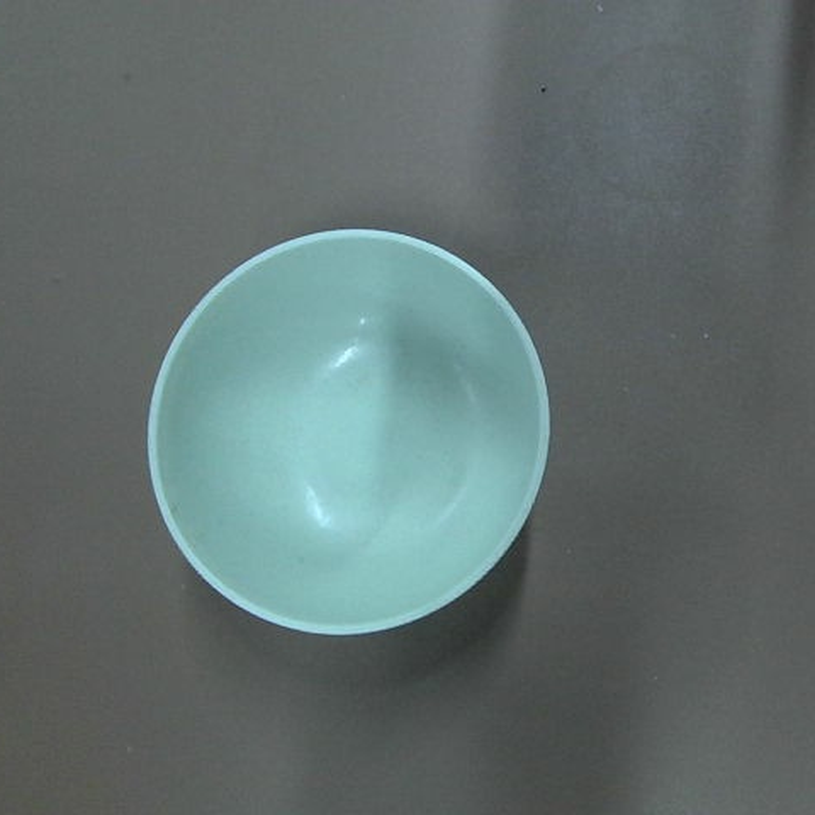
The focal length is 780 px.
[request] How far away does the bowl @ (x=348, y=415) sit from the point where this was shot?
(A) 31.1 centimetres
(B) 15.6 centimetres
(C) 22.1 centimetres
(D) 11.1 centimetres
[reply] (A)
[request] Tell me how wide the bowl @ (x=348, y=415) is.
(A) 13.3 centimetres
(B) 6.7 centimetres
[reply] (A)
